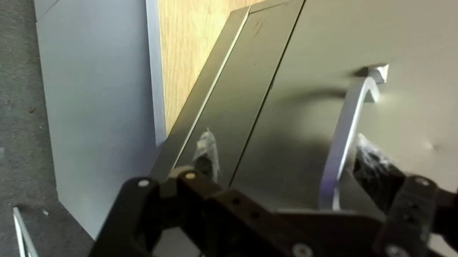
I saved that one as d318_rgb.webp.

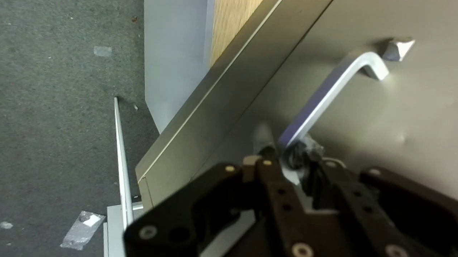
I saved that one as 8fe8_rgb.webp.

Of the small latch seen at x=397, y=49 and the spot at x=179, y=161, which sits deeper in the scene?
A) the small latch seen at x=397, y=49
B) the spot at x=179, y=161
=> B
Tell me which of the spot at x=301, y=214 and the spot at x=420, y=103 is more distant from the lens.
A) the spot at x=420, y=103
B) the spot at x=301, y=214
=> A
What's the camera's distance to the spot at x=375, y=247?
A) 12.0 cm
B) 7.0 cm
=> B
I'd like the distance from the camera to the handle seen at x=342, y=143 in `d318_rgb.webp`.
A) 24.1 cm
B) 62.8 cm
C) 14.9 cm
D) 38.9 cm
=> C
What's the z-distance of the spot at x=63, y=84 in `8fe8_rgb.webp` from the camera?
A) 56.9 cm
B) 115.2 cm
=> B
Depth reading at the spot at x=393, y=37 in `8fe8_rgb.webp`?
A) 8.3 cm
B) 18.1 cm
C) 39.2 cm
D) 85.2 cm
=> B
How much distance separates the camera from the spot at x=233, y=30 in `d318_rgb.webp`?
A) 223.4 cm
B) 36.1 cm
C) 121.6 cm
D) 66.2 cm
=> B
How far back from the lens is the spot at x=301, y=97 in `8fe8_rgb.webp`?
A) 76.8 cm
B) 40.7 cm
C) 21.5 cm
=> C
